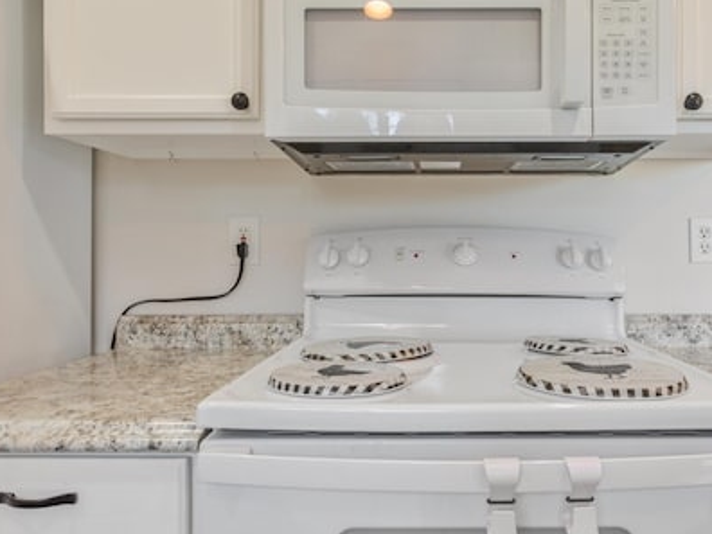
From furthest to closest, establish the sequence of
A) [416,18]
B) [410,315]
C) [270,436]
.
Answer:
[410,315], [416,18], [270,436]

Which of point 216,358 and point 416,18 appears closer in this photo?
point 416,18

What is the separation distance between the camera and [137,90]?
1.24 m

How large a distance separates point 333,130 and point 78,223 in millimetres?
818

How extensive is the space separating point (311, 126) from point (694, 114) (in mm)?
774

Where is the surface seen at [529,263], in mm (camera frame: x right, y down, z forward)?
(431, -9, 1346)

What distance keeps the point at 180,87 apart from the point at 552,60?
76cm

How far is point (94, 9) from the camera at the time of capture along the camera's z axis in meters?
1.24

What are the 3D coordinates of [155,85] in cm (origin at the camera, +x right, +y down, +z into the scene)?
(-40, -37, 123)

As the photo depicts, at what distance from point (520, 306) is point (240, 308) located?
0.74 metres

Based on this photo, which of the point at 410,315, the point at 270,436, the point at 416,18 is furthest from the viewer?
the point at 410,315

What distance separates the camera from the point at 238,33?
1.20 metres

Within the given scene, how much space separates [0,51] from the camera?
129 centimetres

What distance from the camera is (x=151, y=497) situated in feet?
2.98

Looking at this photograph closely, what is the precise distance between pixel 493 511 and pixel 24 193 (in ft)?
3.95

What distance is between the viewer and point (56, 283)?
4.86ft

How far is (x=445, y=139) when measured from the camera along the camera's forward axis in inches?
42.4

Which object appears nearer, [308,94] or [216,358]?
[308,94]

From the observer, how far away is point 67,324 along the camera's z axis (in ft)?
4.96

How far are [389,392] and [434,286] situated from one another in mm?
507

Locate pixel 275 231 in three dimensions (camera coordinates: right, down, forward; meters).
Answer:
(-0.20, -0.10, 1.55)

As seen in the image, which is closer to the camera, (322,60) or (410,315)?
(322,60)

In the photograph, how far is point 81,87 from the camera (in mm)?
1252
